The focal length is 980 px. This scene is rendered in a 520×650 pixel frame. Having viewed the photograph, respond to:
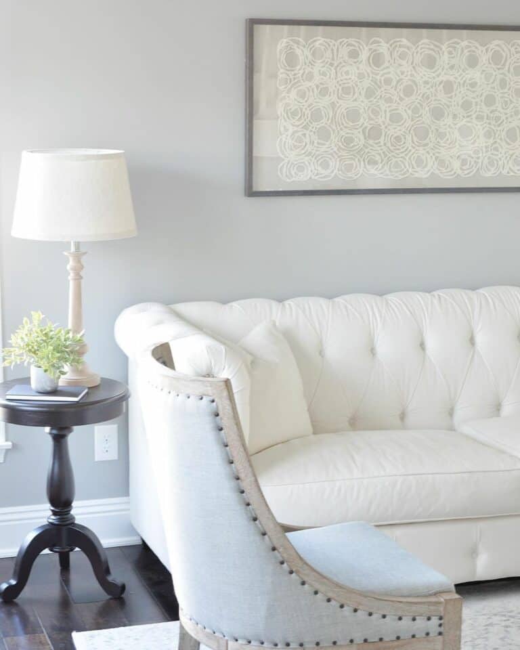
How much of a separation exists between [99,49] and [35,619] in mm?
1830

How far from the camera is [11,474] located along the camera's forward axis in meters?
3.38

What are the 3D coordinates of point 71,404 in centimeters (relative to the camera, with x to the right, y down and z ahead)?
(-55, 23, 283)

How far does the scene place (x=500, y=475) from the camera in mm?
2930

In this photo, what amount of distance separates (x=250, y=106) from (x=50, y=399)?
128cm

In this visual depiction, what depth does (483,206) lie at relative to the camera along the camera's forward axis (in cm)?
377

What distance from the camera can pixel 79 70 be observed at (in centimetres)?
325

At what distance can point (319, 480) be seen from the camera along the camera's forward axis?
2.81 m

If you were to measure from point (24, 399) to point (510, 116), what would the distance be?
2.11 metres

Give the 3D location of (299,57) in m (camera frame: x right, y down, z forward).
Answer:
(0.14, -0.94, 3.45)

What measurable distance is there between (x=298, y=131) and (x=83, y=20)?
32.8 inches

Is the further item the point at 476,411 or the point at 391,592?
the point at 476,411

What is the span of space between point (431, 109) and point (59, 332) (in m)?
1.66

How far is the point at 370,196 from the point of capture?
3.63 m

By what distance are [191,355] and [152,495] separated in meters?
0.62

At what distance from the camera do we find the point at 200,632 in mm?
1941

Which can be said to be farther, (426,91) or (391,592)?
(426,91)

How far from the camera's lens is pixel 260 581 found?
1815 millimetres

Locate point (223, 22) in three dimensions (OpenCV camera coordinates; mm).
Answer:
(-125, -1047, 3373)

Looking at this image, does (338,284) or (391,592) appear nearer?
(391,592)

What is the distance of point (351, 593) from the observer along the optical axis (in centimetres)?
187
